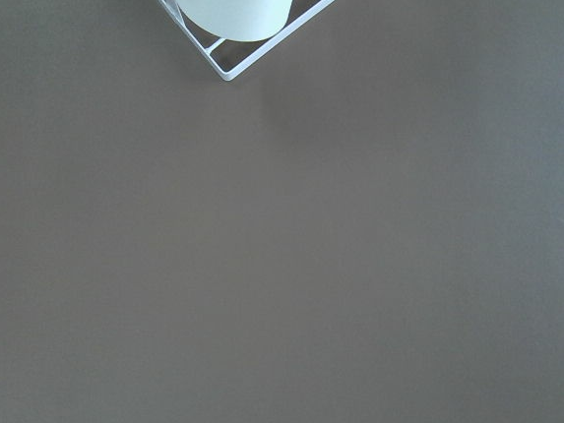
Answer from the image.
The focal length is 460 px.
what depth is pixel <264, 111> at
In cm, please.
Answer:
37.7
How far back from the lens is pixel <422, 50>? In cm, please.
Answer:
38.8
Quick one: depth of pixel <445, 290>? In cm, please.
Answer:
36.6
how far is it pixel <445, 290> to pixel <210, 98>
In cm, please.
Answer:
24.5
